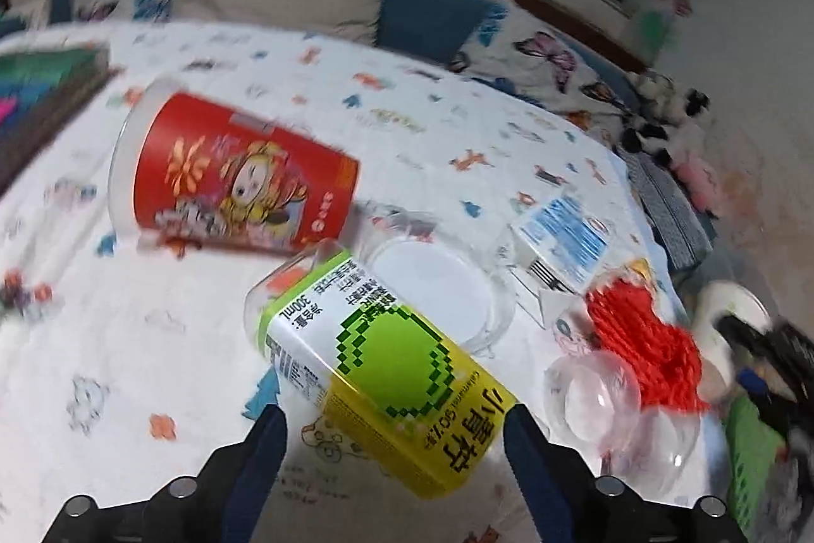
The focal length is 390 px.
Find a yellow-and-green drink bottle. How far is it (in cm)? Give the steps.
Position in the image: (381, 368)
Endpoints: (284, 293), (481, 459)
Size in pixels = sqrt((481 - 284)**2 + (459 - 293)**2) = 258 px
Actual size ~ 9.9 cm
Depth = focal length * actual size / size in pixels = 390 * 9.9 / 258 = 15.0 cm
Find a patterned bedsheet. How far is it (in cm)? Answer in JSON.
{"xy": [78, 355], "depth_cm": 14.4}
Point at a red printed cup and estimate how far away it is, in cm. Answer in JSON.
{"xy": [236, 177], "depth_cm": 15.7}
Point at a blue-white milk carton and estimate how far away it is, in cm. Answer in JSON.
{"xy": [565, 240], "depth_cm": 23.9}
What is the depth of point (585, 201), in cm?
36.9
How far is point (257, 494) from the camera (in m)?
0.082
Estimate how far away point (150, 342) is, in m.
0.162
